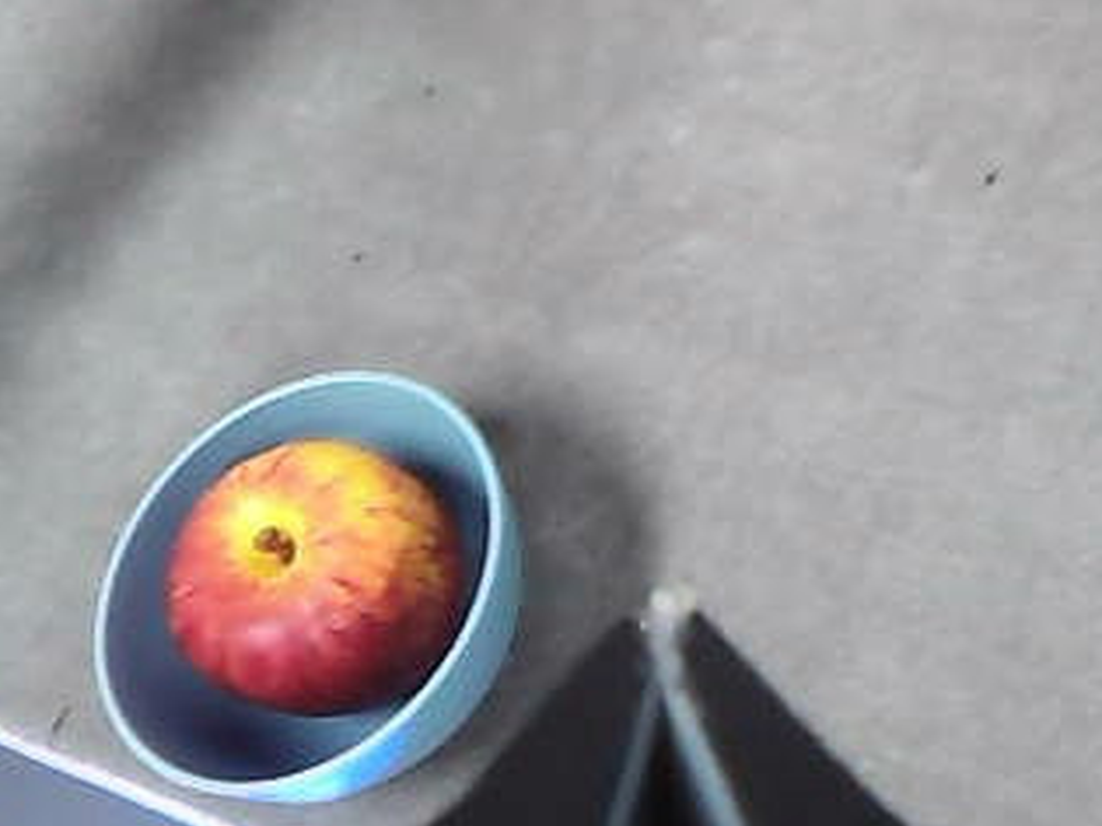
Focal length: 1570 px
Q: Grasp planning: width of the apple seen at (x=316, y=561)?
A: about 7.6 cm
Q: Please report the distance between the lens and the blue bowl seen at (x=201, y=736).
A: about 42.4 cm
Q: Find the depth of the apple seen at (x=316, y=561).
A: about 40.8 cm
